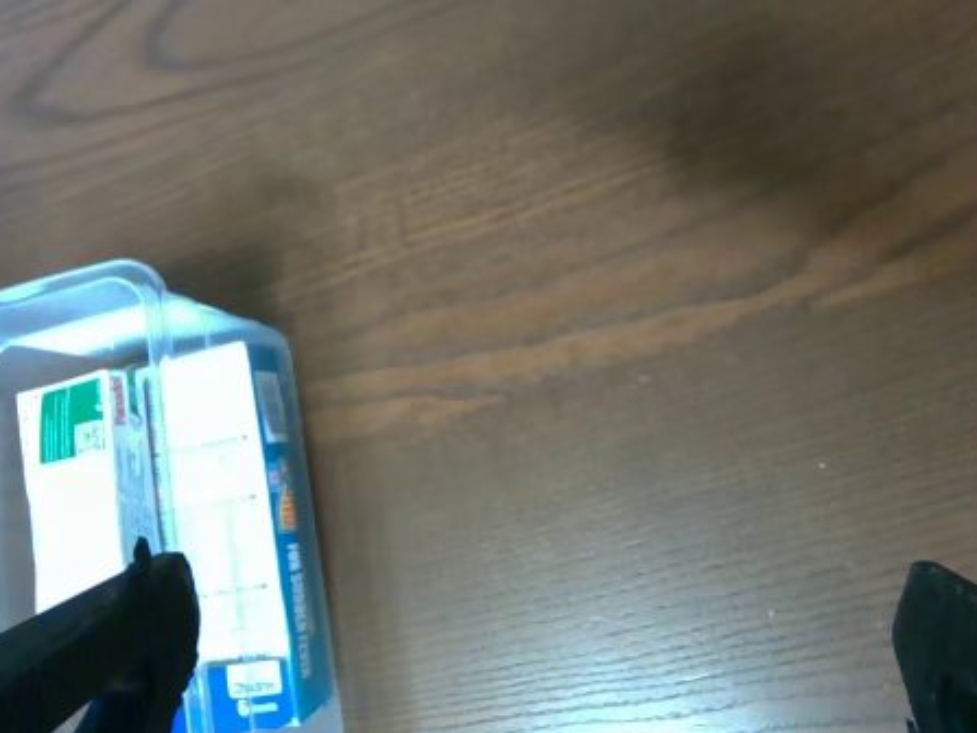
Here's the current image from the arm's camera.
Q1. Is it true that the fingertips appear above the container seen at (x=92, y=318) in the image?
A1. No.

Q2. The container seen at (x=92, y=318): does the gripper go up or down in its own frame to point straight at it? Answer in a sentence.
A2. In the end effector's frame, the vertical direction toward the container seen at (x=92, y=318) is down.

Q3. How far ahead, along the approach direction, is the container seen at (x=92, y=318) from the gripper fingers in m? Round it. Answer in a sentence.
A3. Along the gripper's pointing direction, the container lies ahead of the fingertips by 0.20 m.

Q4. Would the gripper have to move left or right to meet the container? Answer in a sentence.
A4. The container is positioned to the gripper's left.

